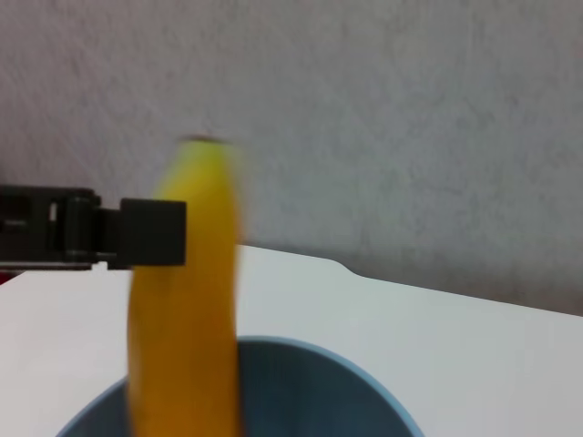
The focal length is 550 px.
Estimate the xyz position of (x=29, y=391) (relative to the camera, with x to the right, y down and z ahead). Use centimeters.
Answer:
(-24.8, 15.9, 51.5)

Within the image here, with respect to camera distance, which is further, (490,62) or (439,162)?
(439,162)

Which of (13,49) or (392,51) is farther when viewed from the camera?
(13,49)

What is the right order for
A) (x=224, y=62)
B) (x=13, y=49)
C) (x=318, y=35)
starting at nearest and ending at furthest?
(x=318, y=35) < (x=224, y=62) < (x=13, y=49)

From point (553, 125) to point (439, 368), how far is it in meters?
0.223

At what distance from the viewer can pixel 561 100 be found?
1.476 ft

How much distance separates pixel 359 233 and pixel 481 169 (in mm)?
166

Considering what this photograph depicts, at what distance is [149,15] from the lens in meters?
0.668

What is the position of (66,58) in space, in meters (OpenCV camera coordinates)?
(-0.326, -0.228, 0.787)

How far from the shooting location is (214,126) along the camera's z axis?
0.691m

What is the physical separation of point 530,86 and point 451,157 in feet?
0.315

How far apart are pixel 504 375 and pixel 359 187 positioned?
247 mm

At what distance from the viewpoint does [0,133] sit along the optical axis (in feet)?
3.075

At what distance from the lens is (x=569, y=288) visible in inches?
20.21

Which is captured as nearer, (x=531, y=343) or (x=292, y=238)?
(x=531, y=343)

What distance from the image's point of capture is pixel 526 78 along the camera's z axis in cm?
45.8

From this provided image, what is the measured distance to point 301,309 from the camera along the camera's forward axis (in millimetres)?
570

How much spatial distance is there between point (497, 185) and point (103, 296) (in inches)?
18.10

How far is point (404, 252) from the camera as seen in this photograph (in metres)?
0.605

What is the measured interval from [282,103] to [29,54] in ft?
1.501

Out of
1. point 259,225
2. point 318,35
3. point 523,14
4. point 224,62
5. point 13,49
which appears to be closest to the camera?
point 523,14

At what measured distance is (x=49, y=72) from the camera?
0.826 meters

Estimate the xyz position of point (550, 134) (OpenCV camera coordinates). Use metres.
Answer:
(0.212, -0.072, 0.466)
